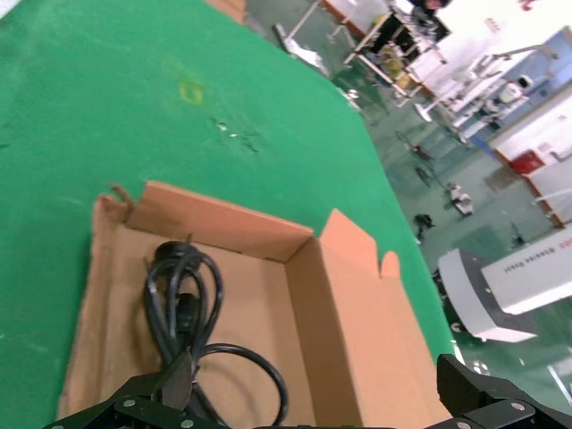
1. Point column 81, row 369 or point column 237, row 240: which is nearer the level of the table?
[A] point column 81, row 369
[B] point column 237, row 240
[B]
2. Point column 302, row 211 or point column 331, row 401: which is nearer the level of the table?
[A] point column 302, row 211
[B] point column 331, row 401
[A]
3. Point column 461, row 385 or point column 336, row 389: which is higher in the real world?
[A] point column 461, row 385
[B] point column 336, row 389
[A]
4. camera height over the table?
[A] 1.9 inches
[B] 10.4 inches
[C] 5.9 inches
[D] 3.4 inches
[B]
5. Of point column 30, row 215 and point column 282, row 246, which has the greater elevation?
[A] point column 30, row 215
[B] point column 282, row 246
[B]
